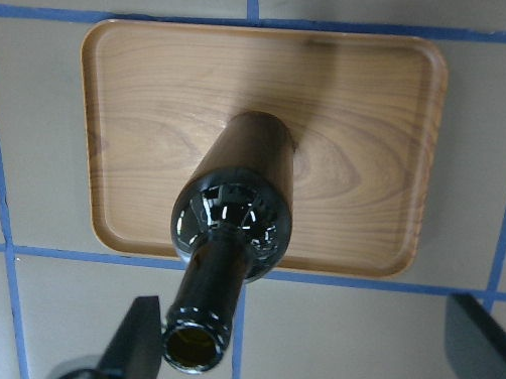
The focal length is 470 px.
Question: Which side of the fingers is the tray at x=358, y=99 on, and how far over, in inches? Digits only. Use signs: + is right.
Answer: 2.7

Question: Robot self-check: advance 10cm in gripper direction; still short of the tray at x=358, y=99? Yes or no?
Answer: yes

